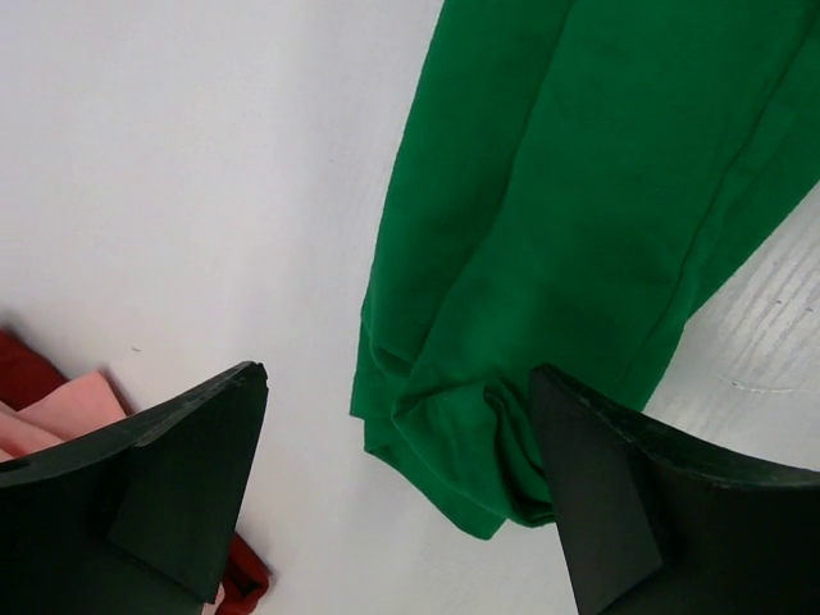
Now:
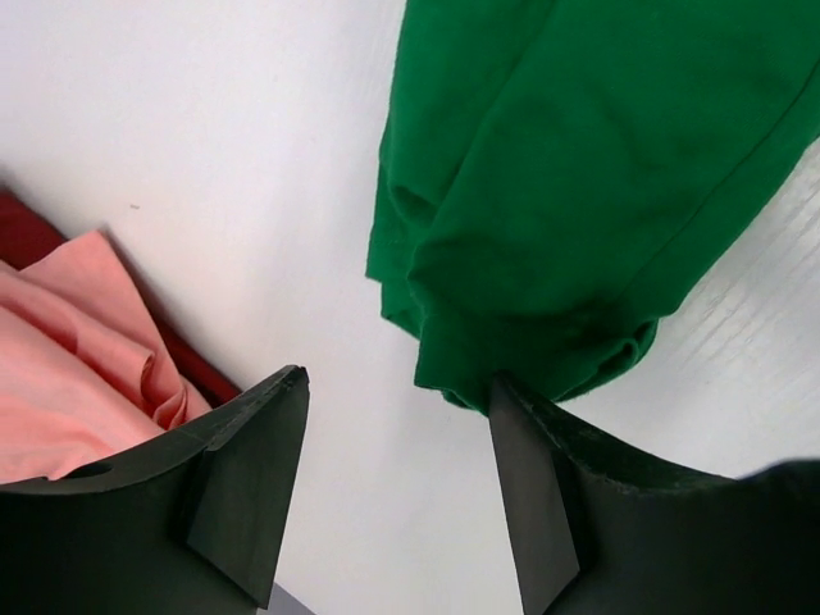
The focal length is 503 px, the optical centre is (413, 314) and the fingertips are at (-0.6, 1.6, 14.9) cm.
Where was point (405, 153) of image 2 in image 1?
[383, 319]
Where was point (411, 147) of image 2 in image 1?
[388, 317]
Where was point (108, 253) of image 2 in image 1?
[106, 392]
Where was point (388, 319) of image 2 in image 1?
[370, 453]
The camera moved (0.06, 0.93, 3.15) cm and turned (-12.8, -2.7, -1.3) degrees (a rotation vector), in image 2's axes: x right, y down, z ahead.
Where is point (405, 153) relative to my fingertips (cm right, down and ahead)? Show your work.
In image 1: (383, 319)
Lens distortion: small
Without the rotation = (383, 319) rotated by (12.8, 2.7, 1.3) degrees = (408, 205)
Disparity in y = 205 - 153 = 52 px
Pixels from centre = 205 - 314 = -109 px
Depth = (focal length × move down - pixels from centre × move ahead) / disparity = (503 × 0.93 - (-109) × 3.15) / 52 = (467.79 - (-343.35)) / 52 = 811.14 / 52 = 15.6 cm
Right of the camera = (x - centre x) × depth / focal length = (405 - 413) × 15.6 / 503 = -0.2 cm
Down from the camera = (y - centre y) × depth / focal length = (153 - 314) × 15.6 / 503 = -5.0 cm
Offset = (right, down, depth) - fingertips = (-0.2, -5.0, 15.6) - (-0.6, 1.6, 14.9) = (0.4, -6.6, 0.7) cm
If I closed now, would that point be between the fingertips? no
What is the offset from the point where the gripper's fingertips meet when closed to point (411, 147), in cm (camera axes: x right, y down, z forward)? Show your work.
In image 1: (388, 317)
Lens distortion: small
Without the rotation = (388, 317) rotated by (12.8, 2.7, 1.3) degrees = (413, 203)
Disparity in y = 203 - 147 = 56 px
Pixels from centre = 203 - 314 = -111 px
Depth = (focal length × move down - pixels from centre × move ahead) / disparity = (503 × 0.93 - (-111) × 3.15) / 56 = (467.79 - (-349.65)) / 56 = 817.44 / 56 = 14.6 cm
Right of the camera = (x - centre x) × depth / focal length = (411 - 413) × 14.6 / 503 = -0.1 cm
Down from the camera = (y - centre y) × depth / focal length = (147 - 314) × 14.6 / 503 = -4.8 cm
Offset = (right, down, depth) - fingertips = (-0.1, -4.8, 14.6) - (-0.6, 1.6, 14.9) = (0.5, -6.4, -0.3) cm
If I closed now, would that point be between the fingertips? no
